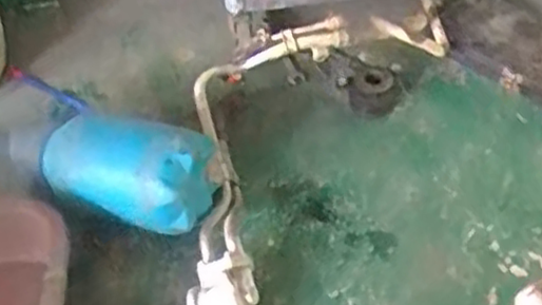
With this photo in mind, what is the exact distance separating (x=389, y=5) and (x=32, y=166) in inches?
22.97

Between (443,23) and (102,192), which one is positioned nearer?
(102,192)

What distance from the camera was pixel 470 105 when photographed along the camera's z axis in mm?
1134

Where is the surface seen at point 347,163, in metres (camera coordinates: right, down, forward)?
(0.109, 0.015, 1.082)

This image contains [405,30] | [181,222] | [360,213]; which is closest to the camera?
[181,222]

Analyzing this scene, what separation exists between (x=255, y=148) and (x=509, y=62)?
1.365 feet

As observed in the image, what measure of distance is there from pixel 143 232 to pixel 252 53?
1.016 ft

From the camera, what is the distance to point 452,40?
3.886ft

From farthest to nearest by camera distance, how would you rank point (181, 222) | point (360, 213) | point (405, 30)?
point (405, 30)
point (360, 213)
point (181, 222)

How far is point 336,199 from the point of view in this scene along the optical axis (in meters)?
1.045

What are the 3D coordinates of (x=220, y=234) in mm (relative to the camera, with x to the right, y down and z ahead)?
(-63, 103, 953)

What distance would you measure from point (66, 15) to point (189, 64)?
269 mm

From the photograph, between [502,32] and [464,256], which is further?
[502,32]

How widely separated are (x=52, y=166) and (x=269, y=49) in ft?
1.125

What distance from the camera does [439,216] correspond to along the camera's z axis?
3.326ft

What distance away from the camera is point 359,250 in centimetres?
99.4

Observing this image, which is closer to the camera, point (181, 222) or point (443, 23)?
point (181, 222)

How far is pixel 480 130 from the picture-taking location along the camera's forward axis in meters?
1.111

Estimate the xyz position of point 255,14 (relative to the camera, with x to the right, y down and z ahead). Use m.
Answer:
(-0.023, -0.213, 1.163)

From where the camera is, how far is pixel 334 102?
3.727ft

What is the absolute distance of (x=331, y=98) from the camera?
1139mm

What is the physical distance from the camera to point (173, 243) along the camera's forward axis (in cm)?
95.4

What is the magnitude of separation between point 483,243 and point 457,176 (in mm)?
107
